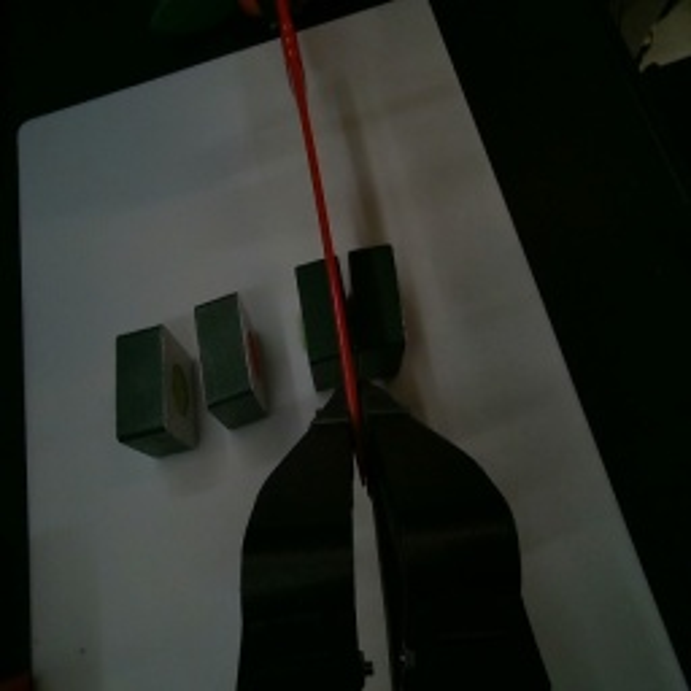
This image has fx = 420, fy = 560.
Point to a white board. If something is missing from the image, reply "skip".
x=163, y=219
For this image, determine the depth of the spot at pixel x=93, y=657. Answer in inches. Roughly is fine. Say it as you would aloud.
seven inches
